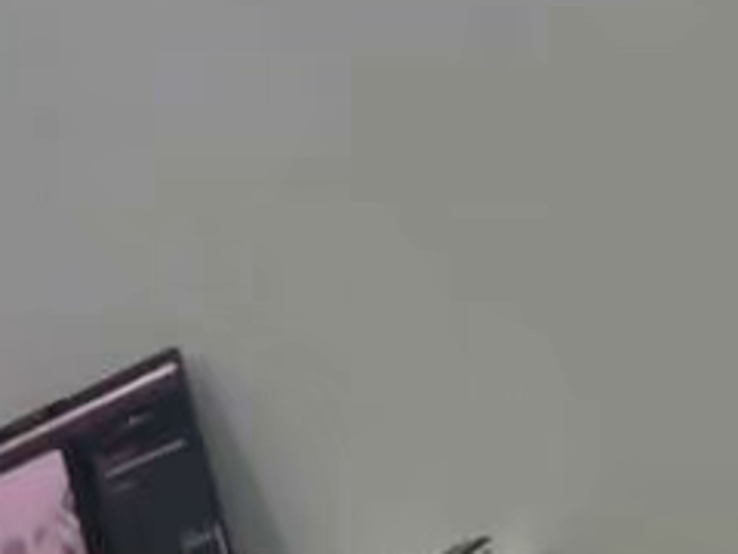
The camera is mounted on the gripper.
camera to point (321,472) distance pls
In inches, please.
32.1 inches.
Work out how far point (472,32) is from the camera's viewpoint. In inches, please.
28.7 inches.
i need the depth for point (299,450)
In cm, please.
82.5 centimetres.
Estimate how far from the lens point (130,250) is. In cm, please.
89.2 centimetres.
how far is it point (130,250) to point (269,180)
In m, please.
0.148 metres.
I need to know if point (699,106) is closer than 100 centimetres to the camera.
Yes.
